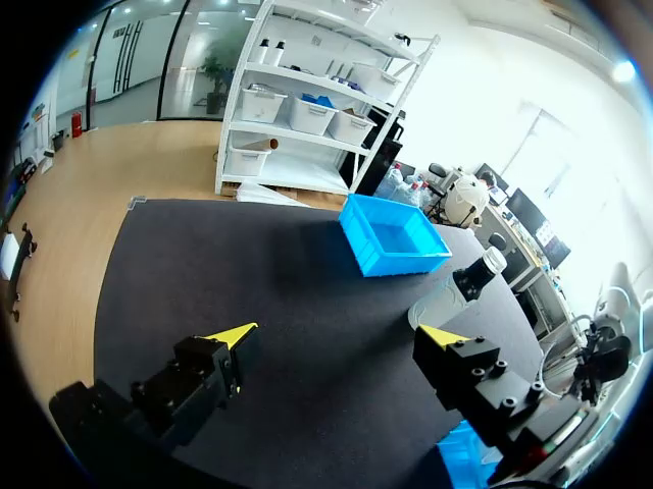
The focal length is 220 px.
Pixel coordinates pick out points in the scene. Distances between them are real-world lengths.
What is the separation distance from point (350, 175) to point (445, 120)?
1330 mm

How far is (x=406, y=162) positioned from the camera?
7.268 feet

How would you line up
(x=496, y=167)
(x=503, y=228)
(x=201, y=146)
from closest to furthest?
(x=201, y=146), (x=503, y=228), (x=496, y=167)

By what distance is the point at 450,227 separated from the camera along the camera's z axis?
77.6 cm

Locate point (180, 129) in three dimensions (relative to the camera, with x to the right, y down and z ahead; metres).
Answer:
(-1.931, -1.473, 1.825)

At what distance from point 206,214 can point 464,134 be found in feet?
9.214

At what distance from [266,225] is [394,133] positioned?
5.537ft

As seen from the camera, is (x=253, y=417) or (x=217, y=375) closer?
(x=217, y=375)

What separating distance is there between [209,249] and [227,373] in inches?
11.28

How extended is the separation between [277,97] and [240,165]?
0.541 metres

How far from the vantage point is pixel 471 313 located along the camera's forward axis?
18.25 inches

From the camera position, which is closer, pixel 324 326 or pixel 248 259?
pixel 324 326

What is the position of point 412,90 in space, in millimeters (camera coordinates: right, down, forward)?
(744, -1545, 1572)

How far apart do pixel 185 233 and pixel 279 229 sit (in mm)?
175

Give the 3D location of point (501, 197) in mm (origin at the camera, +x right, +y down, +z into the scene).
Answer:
(2228, -697, 2207)

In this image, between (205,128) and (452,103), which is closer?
(452,103)

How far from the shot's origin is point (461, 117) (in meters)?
1.833

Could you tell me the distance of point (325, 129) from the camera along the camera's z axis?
1.450 metres

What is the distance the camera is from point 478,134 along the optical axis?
2.023 metres

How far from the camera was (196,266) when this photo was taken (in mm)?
270

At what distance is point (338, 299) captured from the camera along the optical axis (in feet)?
1.120

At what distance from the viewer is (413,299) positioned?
0.413 m

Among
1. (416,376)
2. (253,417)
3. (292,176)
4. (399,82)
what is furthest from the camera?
(292,176)
